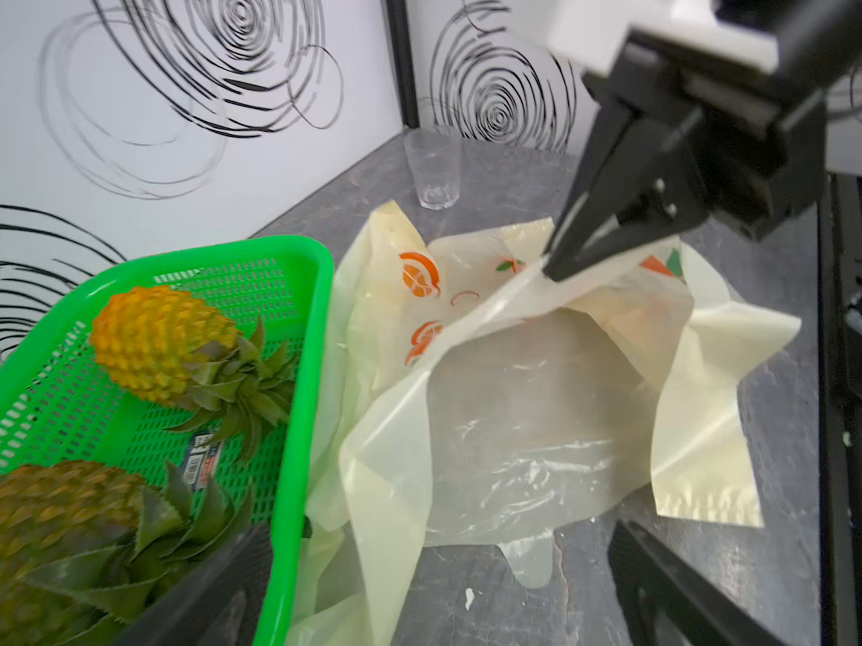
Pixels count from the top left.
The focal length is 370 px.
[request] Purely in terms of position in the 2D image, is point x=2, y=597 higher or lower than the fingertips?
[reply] Lower.
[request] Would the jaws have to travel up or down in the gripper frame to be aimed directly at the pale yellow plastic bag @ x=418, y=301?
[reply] Down.
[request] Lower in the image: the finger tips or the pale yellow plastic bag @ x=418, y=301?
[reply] The finger tips.
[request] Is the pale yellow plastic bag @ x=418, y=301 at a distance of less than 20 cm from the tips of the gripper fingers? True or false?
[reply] False.
